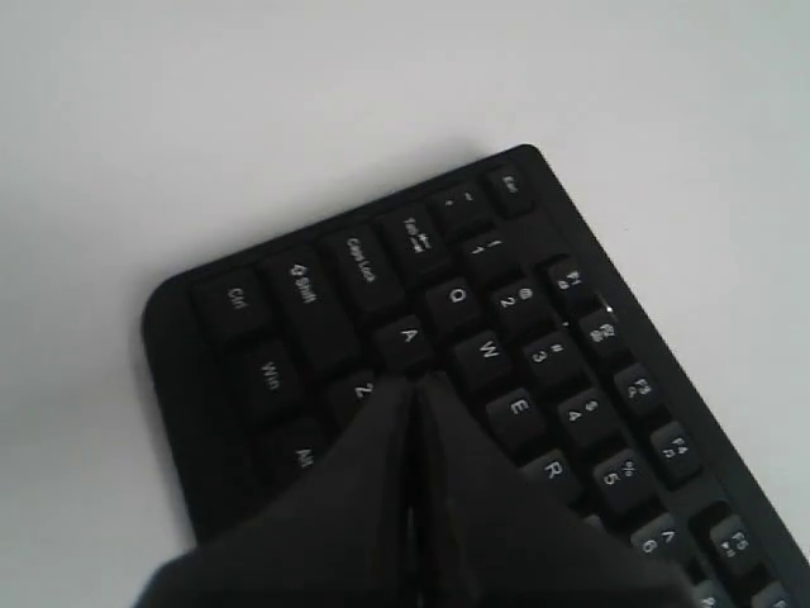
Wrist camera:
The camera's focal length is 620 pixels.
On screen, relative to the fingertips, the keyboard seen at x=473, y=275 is higher.
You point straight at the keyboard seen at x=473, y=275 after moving 0.8 in right and 0.3 in up.
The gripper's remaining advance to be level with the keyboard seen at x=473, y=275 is 3.1 in.
